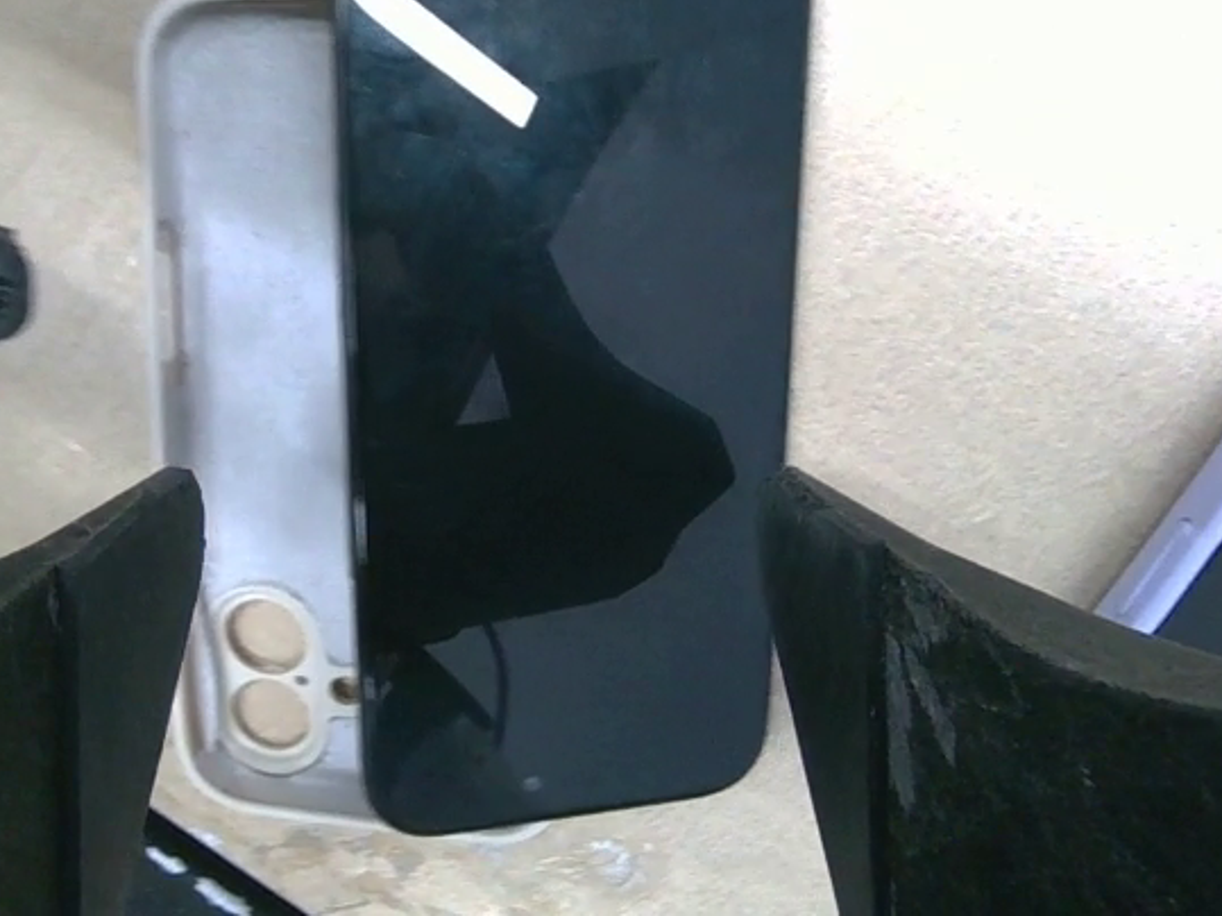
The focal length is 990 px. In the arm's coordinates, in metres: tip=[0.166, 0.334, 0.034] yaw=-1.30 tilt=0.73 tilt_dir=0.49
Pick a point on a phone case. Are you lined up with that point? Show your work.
Phone case: pixel (234, 53)
Where the gripper would land if lowered straight down: (485, 480)
Gap right in the picture ≈ -0.047 m
Gap up in the picture ≈ 0.068 m
Picture right, in the arm's axes = (cos(yaw), sin(yaw)) = (cos(-1.30), sin(-1.30)) = (0.267, -0.964)
Picture up, in the arm's axes = (-sin(yaw), cos(yaw)) = (0.964, 0.267)
Move = gap right · picture right + gap up · picture up = -0.047 · (0.267, -0.964) + 0.068 · (0.964, 0.267) = (0.053, 0.063) m
Goal = tip + move = (0.166, 0.334) + (0.053, 0.063) = (0.219, 0.397) m
Distance to move = √(0.053² + 0.063²) = 0.082 m
Lined up (within 0.02 m)? 0.082 ≥ 0.02, so no
